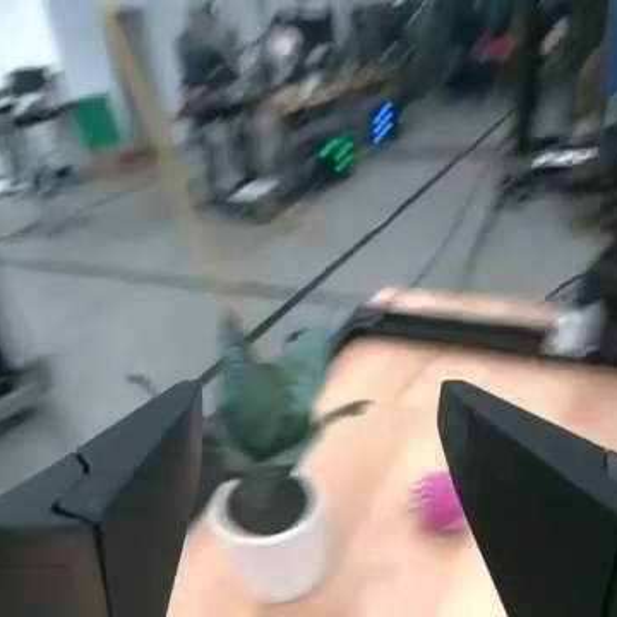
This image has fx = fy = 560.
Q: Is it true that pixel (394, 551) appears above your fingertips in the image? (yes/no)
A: no
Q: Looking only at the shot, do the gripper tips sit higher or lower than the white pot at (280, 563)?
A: higher
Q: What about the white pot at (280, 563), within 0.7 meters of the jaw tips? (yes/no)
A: yes
